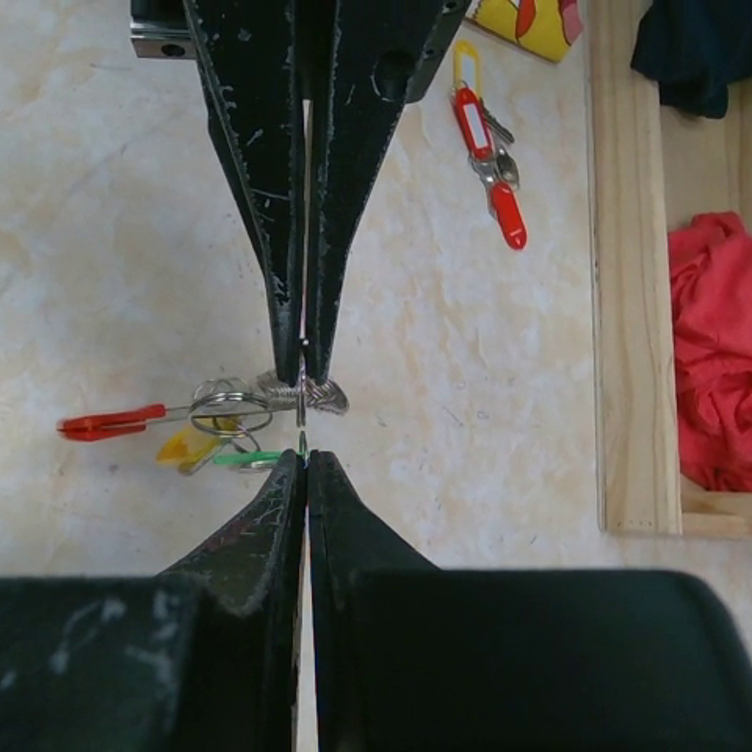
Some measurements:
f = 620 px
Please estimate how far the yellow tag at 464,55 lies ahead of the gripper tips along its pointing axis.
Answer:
36.7 centimetres.
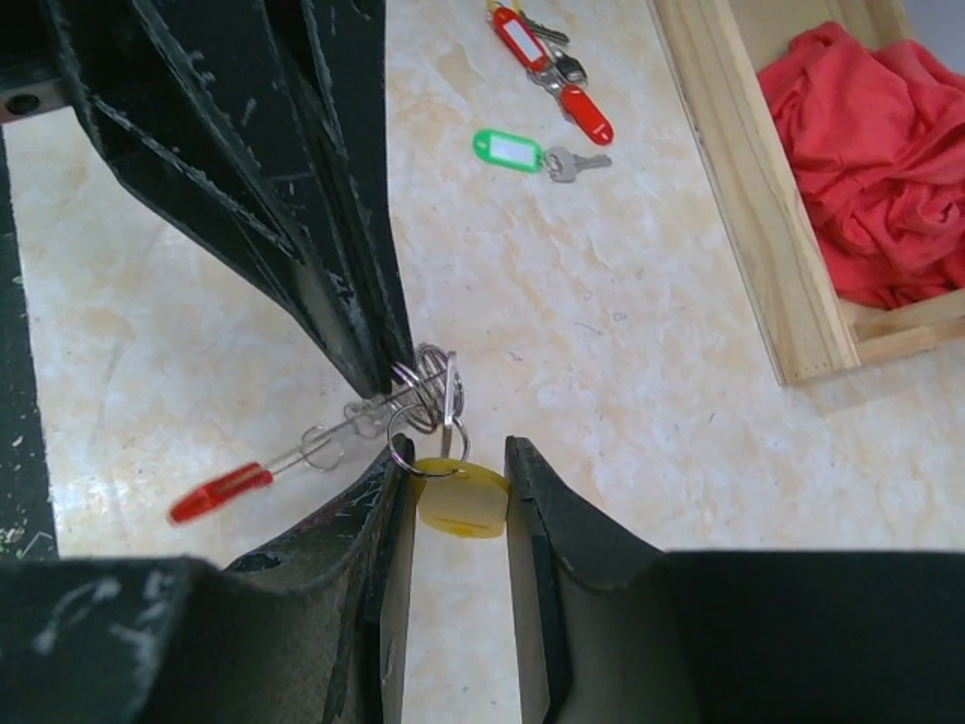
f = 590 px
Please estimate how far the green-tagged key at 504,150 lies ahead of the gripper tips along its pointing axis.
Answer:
26.4 centimetres.
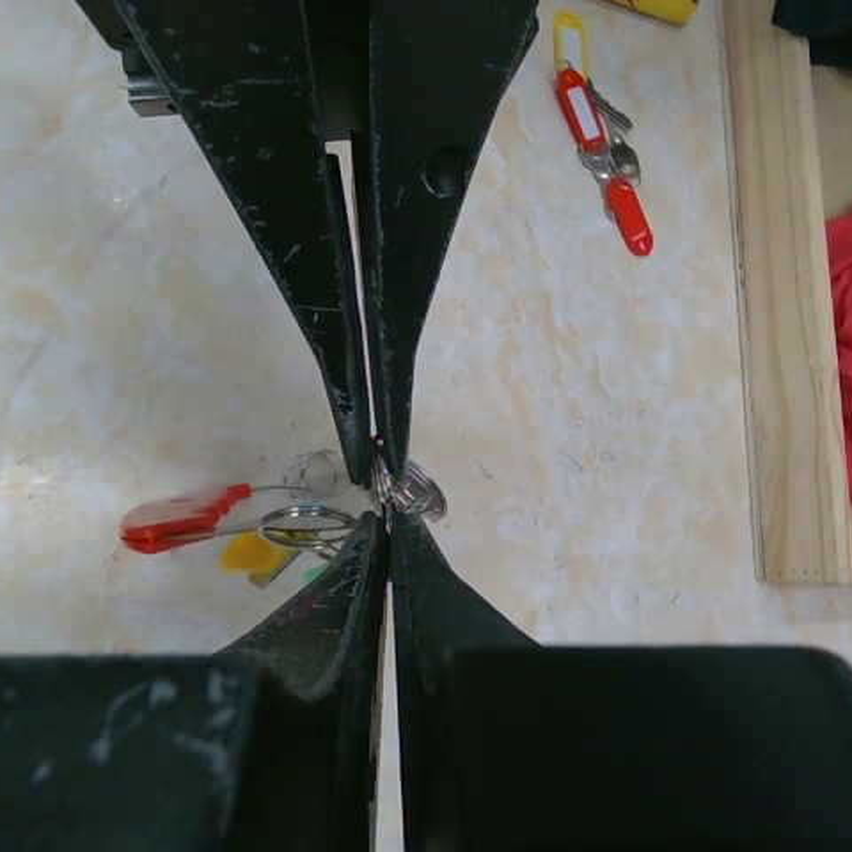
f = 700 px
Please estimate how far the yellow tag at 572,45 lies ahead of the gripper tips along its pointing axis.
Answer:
35.3 centimetres.
